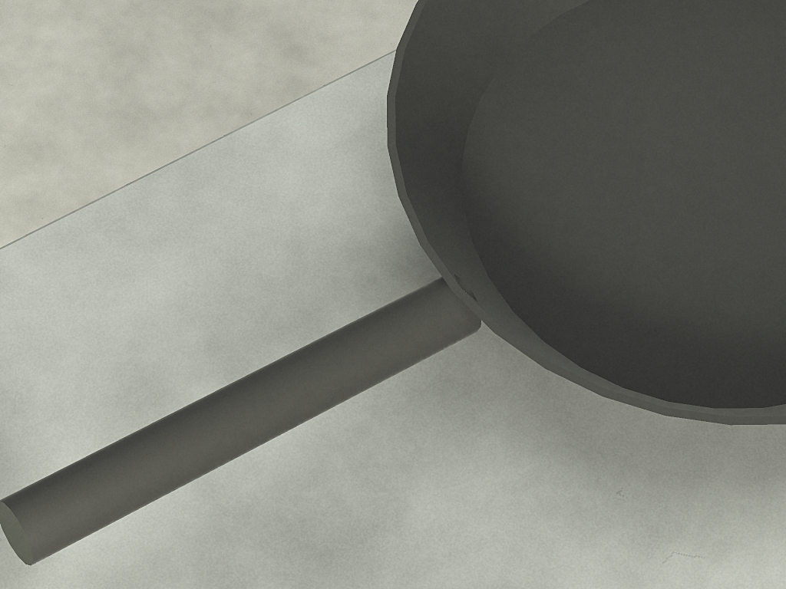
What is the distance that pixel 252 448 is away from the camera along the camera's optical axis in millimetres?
709

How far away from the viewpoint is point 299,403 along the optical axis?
0.711 meters

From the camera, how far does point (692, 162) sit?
81.4 cm

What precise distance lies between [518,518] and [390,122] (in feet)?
0.473

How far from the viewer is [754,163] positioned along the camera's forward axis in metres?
0.813

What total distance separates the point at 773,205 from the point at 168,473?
25.2 cm

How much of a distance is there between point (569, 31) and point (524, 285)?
0.371ft

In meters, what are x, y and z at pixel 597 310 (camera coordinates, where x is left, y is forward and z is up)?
(-0.072, 0.783, -0.006)

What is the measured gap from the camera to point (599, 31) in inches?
33.22

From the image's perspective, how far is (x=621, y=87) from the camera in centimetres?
83.1

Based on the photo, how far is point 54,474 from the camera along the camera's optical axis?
682mm

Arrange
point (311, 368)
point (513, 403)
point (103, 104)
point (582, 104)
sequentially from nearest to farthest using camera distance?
point (311, 368)
point (513, 403)
point (582, 104)
point (103, 104)

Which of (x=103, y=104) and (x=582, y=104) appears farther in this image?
(x=103, y=104)

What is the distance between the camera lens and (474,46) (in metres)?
0.823

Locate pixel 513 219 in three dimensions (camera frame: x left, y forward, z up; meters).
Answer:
(-0.043, 0.802, 0.027)

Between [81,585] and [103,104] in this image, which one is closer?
[81,585]

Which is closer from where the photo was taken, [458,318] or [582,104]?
[458,318]

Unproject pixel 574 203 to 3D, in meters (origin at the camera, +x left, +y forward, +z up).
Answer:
(-0.066, 0.805, 0.033)

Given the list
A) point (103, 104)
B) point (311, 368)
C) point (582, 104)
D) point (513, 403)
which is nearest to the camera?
point (311, 368)

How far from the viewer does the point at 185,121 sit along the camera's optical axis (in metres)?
1.780

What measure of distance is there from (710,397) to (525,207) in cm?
9.9

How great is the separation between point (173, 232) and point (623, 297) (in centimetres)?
16.3

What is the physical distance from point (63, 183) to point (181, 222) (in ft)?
3.159
